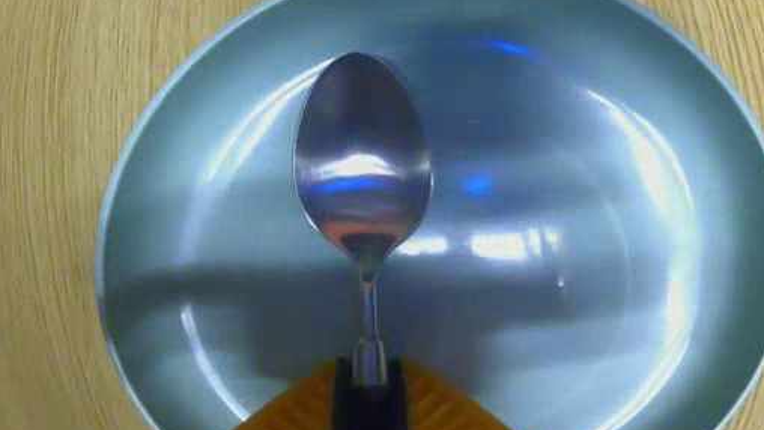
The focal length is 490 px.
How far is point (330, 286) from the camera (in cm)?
15.0
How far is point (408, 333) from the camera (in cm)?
14.8
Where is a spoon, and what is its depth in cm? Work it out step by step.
Pixel: (363, 158)
Opposite edges: (310, 220), (420, 220)
Span in the image = 420 - 310 = 110 px
Real span ≈ 3.1 cm
Distance from the camera = focal length · real span / span in the image = 490 · 3.1 / 110 = 13.8 cm
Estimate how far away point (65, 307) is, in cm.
17.5
